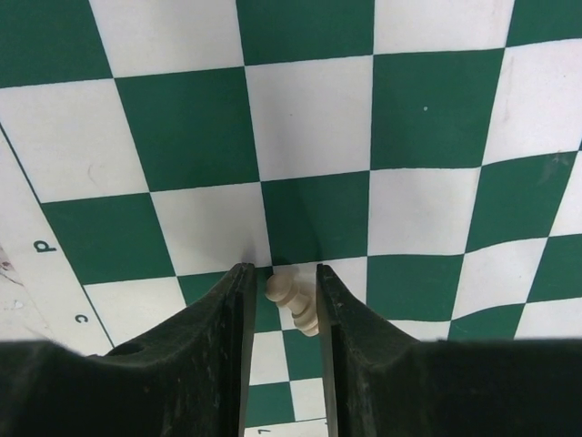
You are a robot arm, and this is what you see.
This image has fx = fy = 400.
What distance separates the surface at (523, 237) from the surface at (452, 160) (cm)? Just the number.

5.0

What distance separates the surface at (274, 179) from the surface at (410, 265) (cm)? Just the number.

6.7

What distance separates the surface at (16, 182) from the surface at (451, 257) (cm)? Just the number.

15.7

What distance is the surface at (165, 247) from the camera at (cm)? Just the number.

14.5

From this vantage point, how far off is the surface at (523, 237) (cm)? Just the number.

15.3

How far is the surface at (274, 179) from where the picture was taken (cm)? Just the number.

13.3

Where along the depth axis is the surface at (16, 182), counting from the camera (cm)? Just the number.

12.8

